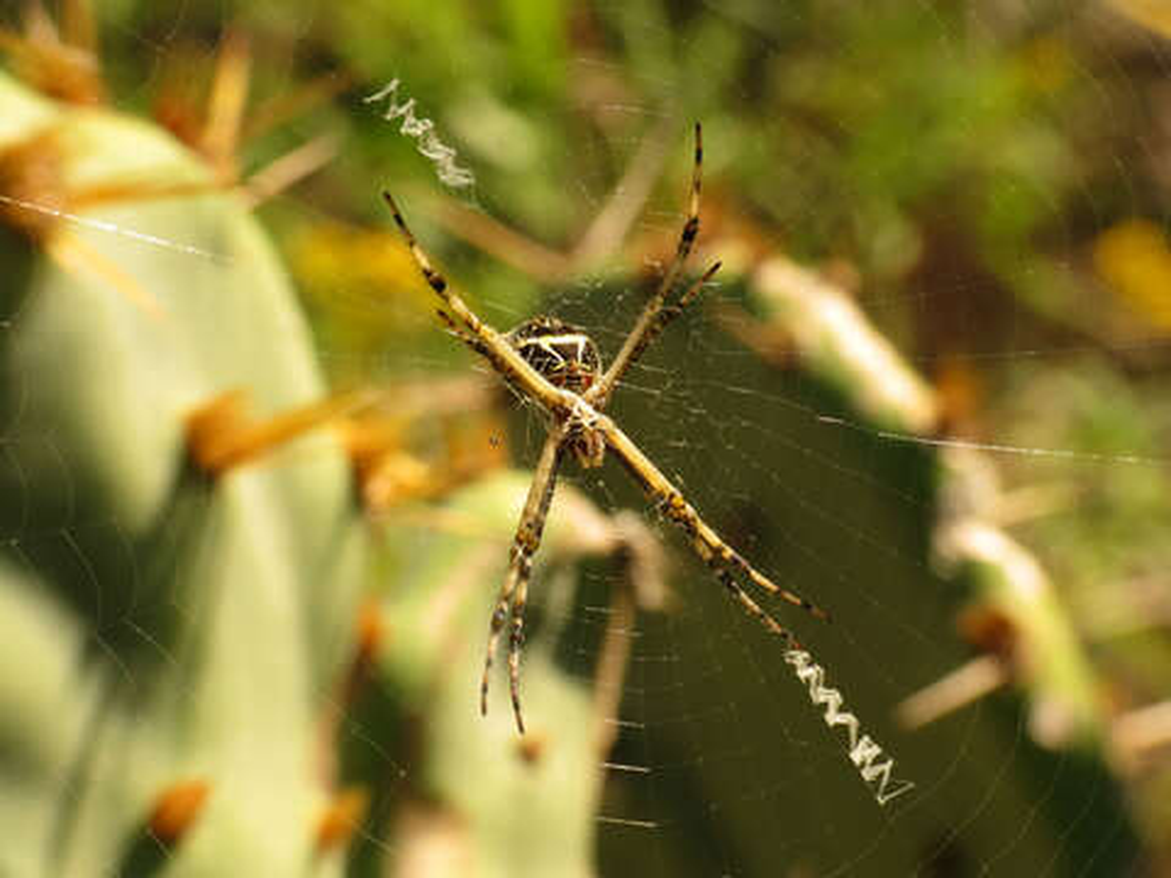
<question>Estimate the camera's range to the spider at [589, 430]. Reply in plain English.</question>
<answer>Measured from the camera, the spider at [589, 430] is 14.9 cm away.</answer>
